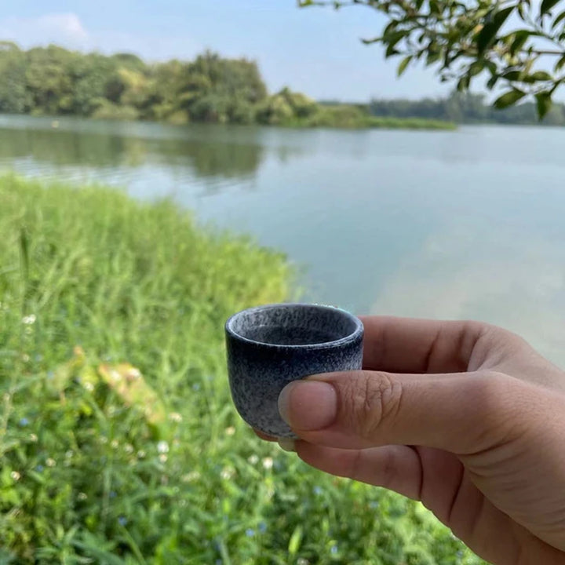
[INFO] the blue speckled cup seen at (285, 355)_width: 5.1 centimetres
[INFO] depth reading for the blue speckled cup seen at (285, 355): 28.6 centimetres
